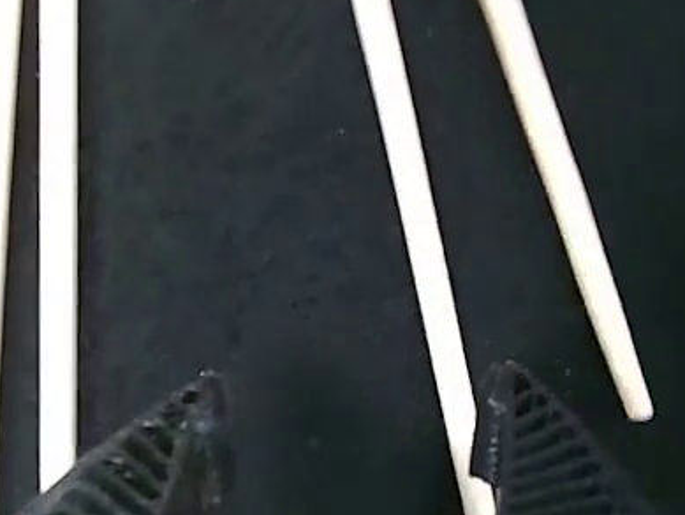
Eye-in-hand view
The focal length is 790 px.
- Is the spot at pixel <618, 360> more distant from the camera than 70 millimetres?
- yes
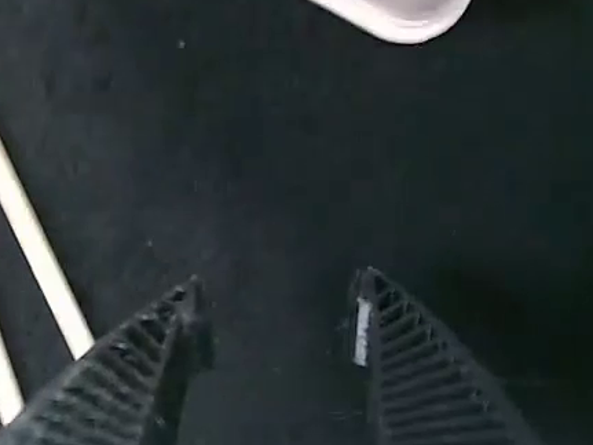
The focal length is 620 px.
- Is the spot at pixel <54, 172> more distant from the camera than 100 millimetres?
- yes
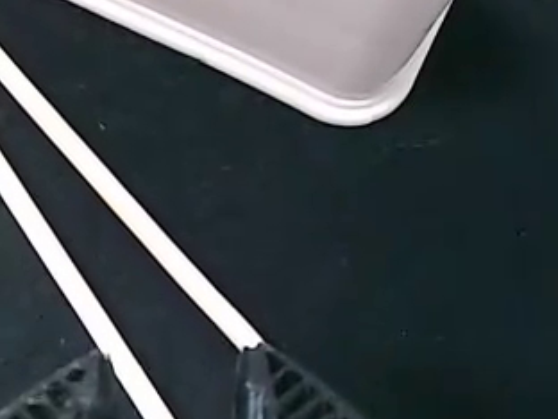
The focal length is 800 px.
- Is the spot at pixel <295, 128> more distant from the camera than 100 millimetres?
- yes
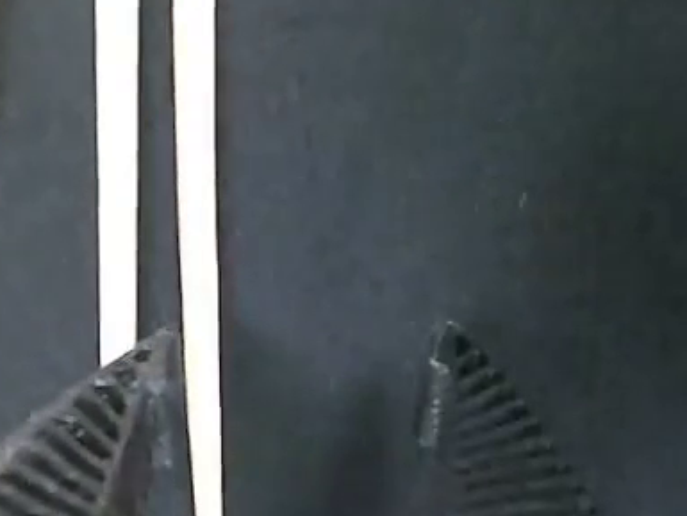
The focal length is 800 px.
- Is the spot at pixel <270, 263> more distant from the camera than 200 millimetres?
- no
